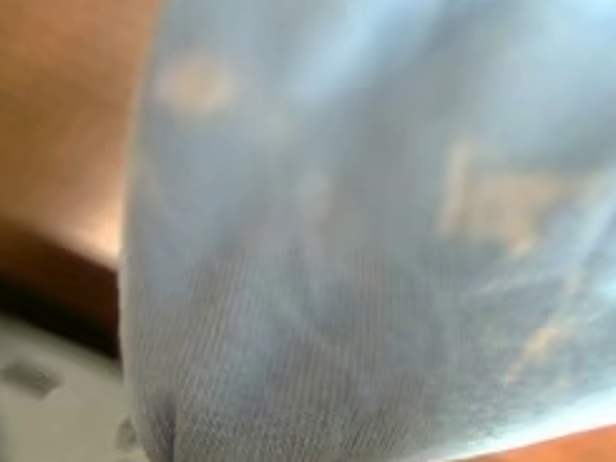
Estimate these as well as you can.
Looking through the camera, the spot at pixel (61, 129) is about 22 cm away.
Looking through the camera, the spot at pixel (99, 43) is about 21 cm away.
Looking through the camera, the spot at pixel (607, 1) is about 20 cm away.
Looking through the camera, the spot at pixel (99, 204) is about 23 cm away.
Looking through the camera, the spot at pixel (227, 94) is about 20 cm away.
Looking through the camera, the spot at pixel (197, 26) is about 20 cm away.
